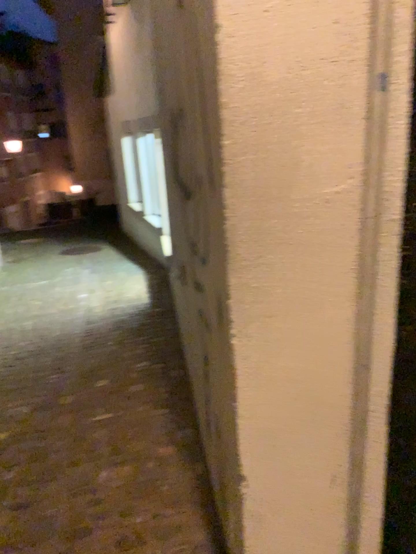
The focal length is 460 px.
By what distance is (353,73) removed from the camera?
750 millimetres

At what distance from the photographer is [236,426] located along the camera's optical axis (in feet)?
3.25

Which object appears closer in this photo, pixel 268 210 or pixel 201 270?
pixel 268 210

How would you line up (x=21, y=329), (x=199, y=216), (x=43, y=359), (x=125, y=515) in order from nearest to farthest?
1. (x=199, y=216)
2. (x=125, y=515)
3. (x=43, y=359)
4. (x=21, y=329)

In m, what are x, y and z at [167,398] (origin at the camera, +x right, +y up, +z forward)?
(-0.22, -0.68, 2.48)

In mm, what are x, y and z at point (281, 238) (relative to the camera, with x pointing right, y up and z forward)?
(138, 61, 854)

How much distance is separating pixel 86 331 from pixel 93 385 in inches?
40.2

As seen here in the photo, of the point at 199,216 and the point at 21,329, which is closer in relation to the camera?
the point at 199,216

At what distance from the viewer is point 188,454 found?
6.41 feet

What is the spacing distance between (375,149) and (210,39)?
34 centimetres

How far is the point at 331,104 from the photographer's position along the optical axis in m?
0.77

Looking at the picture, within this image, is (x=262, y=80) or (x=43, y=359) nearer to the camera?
(x=262, y=80)

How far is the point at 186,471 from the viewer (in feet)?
6.08

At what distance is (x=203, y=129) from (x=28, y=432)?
6.50 feet

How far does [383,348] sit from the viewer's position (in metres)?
0.88

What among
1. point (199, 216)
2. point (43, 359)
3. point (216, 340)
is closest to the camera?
point (216, 340)

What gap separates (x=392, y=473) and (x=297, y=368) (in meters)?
0.33

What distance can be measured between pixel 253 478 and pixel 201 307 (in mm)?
409

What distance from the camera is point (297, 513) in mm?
1036

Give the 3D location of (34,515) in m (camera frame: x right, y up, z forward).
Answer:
(-0.64, -0.91, 1.72)

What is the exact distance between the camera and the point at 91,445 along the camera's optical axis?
2115mm

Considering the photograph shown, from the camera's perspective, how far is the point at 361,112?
0.76m

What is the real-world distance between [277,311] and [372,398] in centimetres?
26
